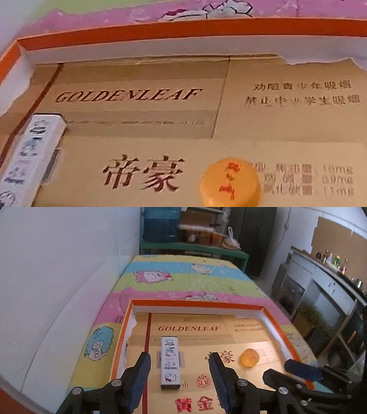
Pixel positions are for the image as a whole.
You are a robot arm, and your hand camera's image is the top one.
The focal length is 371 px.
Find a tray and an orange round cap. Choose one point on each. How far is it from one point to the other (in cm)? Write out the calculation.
Tray: at (200, 28), depth ≈ 26.2 cm
Orange round cap: at (230, 190), depth ≈ 17.9 cm
Offset across the image ≈ 10.4 cm
Depth offset = 26.2 - 17.9 = 8.3 cm
Total distance = sqrt(offset across the image^2 + depth offset^2) = sqrt(10.4^2 + 8.3^2) = 13.3 cm
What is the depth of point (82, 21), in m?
0.363
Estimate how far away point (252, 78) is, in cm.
25.0
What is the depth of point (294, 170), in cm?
19.2
